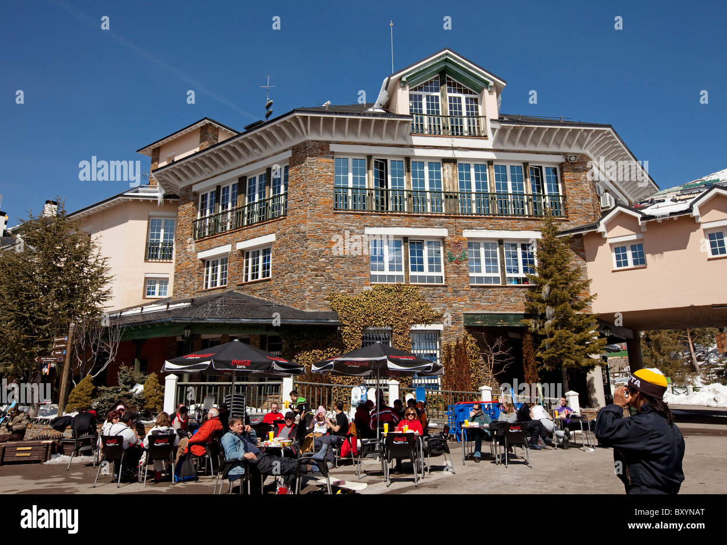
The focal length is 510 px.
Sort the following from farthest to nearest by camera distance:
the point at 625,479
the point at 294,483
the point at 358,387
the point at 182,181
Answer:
the point at 182,181 → the point at 358,387 → the point at 294,483 → the point at 625,479

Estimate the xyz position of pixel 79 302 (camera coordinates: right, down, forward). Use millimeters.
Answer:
(-10634, 1120, 19185)

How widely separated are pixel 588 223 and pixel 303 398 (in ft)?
46.7

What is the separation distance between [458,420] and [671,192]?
32491 millimetres

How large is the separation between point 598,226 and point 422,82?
9.53m

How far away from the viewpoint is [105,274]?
25.8 metres

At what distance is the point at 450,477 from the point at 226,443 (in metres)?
4.20

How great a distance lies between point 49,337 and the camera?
18746 millimetres

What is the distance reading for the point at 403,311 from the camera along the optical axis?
63.6 feet

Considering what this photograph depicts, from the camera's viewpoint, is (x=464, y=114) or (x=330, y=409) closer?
(x=330, y=409)

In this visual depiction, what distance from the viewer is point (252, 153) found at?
2223 cm

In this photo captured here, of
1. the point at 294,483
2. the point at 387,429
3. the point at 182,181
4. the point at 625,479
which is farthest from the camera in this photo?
the point at 182,181

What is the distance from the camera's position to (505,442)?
34.3 feet

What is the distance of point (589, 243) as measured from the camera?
20.9 metres

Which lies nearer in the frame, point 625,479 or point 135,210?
point 625,479

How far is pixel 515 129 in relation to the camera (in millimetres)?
21464

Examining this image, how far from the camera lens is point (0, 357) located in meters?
20.2

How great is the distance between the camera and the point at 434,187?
2132 centimetres

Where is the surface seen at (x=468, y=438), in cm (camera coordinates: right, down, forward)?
(250, 393, 1218)

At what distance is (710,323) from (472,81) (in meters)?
15.1

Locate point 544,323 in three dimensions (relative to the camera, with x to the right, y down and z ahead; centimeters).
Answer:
(668, 189, 1898)

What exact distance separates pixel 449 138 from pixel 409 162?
6.75ft

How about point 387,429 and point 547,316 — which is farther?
point 547,316
